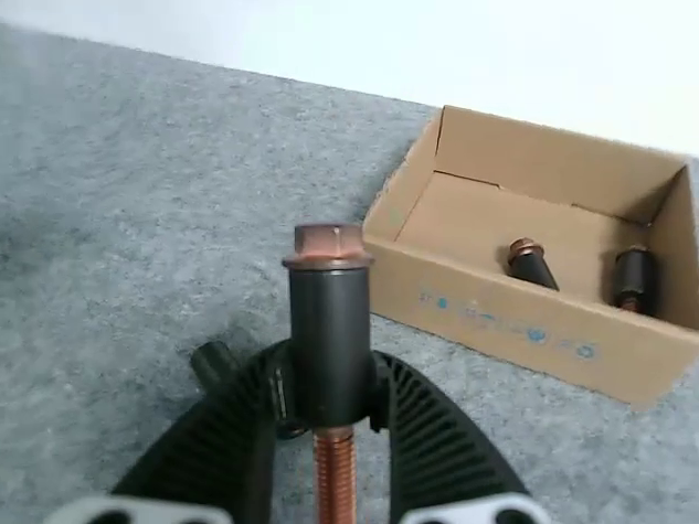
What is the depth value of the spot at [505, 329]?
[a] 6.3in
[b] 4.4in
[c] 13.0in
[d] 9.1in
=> [d] 9.1in
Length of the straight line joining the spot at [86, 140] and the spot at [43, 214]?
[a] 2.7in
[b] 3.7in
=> [b] 3.7in
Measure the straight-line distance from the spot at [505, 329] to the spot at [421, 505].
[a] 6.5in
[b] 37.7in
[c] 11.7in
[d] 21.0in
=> [a] 6.5in
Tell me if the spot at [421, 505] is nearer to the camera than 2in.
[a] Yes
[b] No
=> [b] No
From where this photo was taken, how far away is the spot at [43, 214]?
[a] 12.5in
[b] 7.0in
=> [a] 12.5in
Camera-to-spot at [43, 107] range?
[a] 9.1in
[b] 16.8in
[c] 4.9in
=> [b] 16.8in
